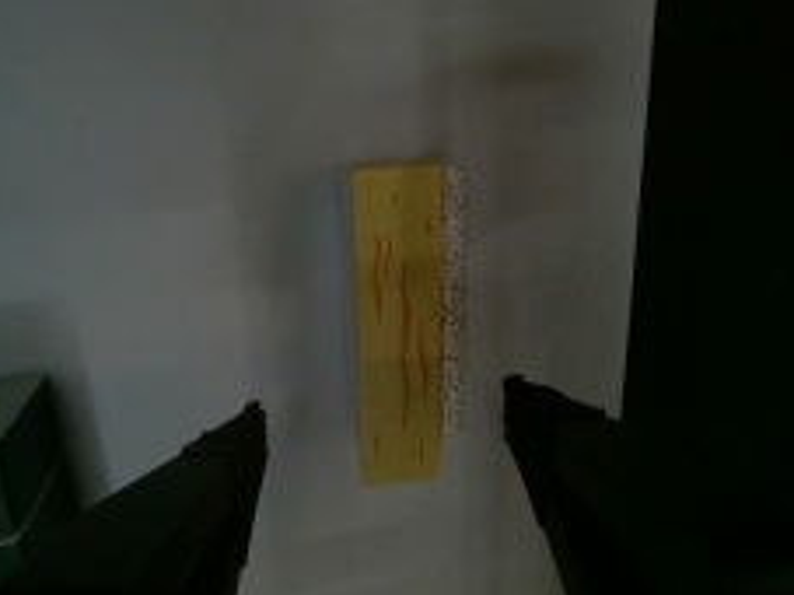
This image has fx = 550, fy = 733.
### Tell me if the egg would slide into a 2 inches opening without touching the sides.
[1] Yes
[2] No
1

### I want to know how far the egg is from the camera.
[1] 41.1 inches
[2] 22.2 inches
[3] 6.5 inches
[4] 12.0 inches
3

